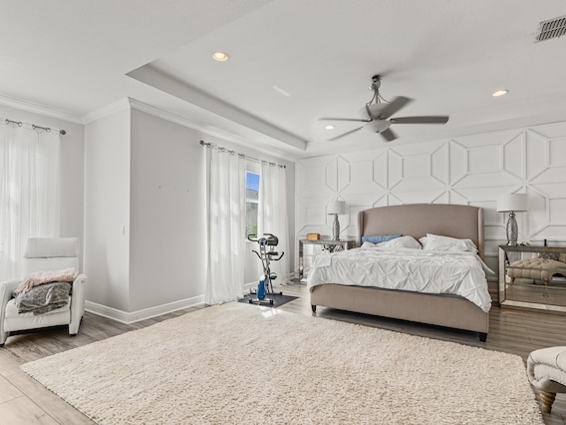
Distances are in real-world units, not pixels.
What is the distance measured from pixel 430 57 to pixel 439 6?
82cm

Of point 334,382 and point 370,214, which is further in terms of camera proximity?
point 370,214

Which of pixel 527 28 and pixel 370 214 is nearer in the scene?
pixel 527 28

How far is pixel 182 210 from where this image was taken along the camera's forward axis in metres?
4.60

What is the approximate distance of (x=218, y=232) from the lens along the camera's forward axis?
5.06 metres

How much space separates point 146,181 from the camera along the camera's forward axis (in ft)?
13.5

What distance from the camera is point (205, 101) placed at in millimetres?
4202

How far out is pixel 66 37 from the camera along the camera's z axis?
2.58 metres

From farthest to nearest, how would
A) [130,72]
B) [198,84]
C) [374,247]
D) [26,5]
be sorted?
[374,247]
[198,84]
[130,72]
[26,5]

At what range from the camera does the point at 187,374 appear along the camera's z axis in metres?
2.52

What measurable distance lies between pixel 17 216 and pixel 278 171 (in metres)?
4.34

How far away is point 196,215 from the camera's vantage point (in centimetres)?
482

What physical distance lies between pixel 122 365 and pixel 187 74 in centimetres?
300

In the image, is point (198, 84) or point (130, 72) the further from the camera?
point (198, 84)

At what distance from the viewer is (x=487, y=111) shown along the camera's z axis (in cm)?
483

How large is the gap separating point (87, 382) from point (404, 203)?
5.45 meters

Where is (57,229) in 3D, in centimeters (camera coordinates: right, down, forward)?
(-293, 23, 411)

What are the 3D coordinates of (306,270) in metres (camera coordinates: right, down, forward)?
(0.50, 1.26, 6.88)

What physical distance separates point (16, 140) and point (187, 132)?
204 centimetres

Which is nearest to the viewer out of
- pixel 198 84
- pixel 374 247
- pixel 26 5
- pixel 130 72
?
pixel 26 5

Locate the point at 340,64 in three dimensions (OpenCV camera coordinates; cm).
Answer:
(60, -156, 336)

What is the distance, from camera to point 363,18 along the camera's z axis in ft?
8.56

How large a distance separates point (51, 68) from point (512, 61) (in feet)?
15.3
